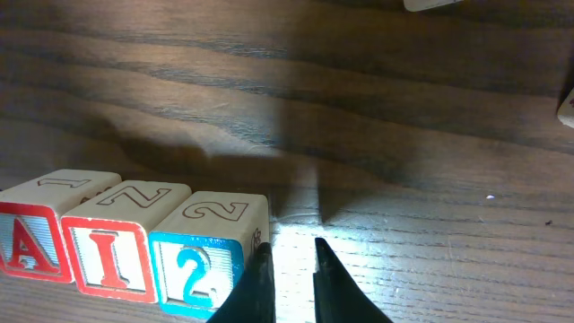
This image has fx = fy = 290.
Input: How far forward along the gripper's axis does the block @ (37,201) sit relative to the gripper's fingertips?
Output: 0.006 metres
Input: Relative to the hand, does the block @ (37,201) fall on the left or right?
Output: left
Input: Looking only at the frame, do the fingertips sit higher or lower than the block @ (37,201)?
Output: lower
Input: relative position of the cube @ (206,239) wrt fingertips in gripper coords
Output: 0.022 metres left, 0.017 metres up, 0.007 metres back
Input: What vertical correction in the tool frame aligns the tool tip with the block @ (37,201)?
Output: 0.021 metres up
